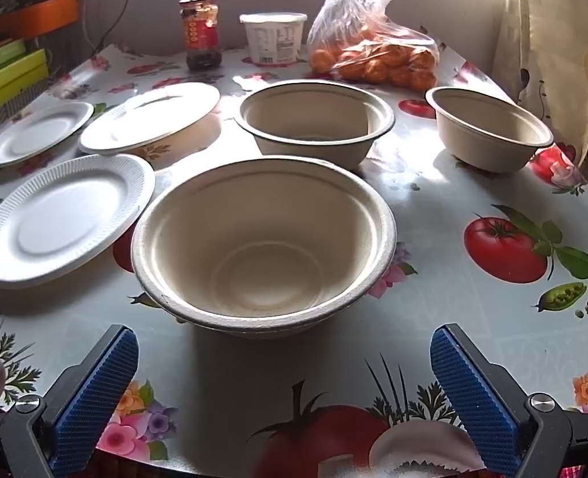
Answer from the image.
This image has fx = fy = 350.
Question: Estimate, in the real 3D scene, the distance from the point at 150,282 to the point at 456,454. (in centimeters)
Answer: 15.2 centimeters

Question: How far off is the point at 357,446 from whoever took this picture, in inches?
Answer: 5.0 inches

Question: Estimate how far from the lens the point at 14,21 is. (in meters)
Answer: 0.482 meters

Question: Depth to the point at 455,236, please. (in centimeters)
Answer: 22.7 centimeters

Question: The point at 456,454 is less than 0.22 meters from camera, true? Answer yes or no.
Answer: yes

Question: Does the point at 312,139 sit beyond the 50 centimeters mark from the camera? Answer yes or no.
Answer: no

